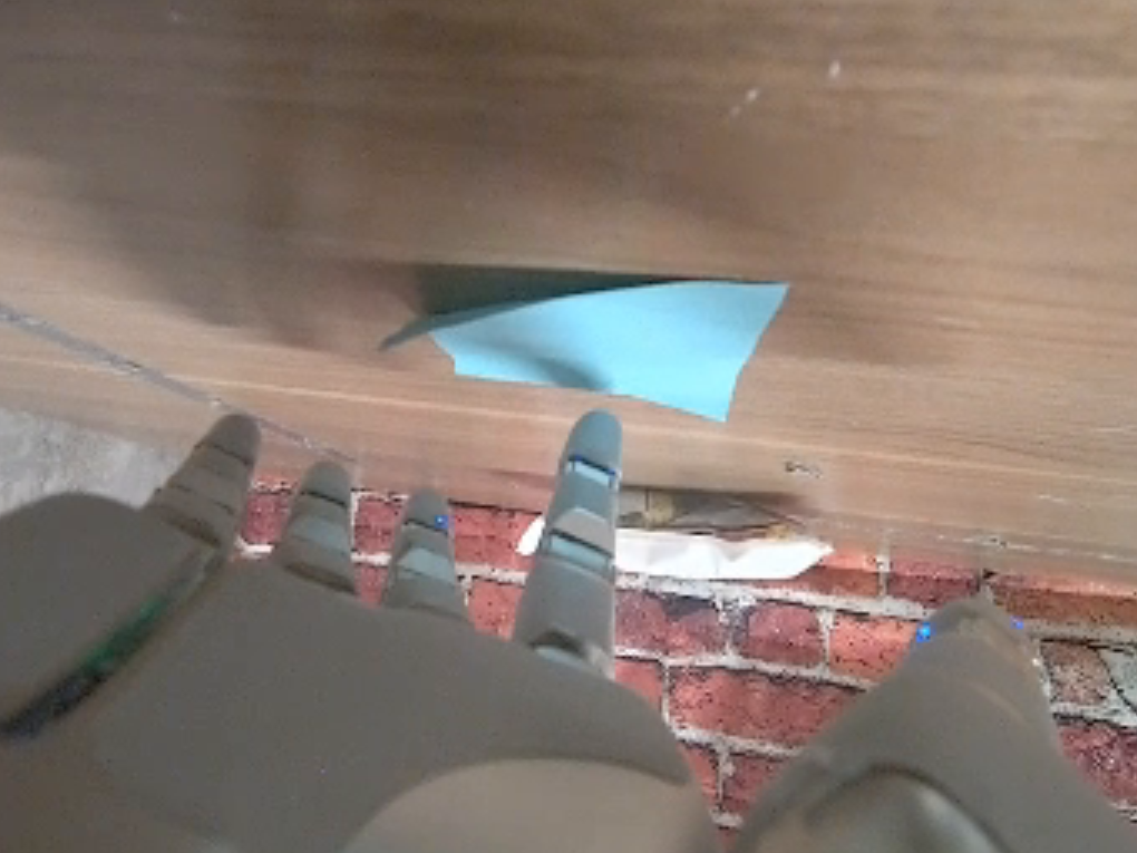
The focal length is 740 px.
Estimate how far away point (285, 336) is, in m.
0.208
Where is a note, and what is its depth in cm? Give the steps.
Position in the image: (613, 339)
Endpoints: (393, 335), (750, 353)
Span in the image = sqrt((750 - 393)**2 + (353 - 335)**2) = 357 px
Real span ~ 8.3 cm
Depth = focal length * real span / span in the image = 740 * 8.3 / 357 = 17.2 cm
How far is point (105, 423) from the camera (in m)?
0.507
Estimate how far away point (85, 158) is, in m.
0.116
